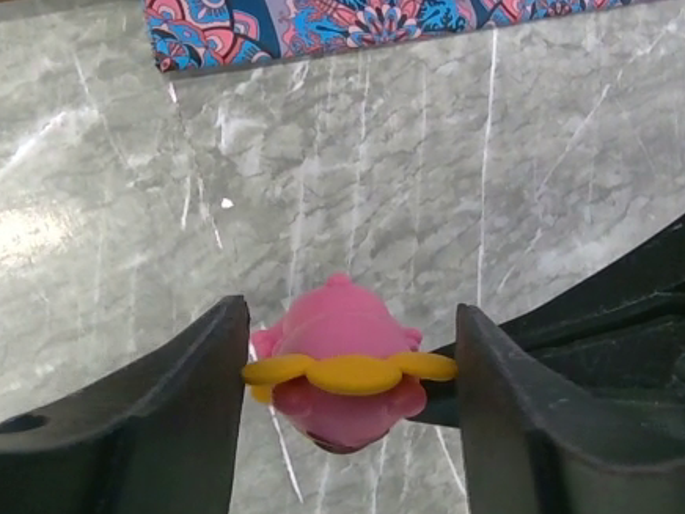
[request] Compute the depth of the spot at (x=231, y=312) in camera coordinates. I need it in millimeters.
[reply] 134
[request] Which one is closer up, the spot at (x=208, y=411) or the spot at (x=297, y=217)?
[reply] spot at (x=208, y=411)
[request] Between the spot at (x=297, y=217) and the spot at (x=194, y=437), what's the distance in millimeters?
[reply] 208
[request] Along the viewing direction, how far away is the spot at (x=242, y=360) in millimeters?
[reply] 138
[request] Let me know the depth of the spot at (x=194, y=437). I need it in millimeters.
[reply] 102
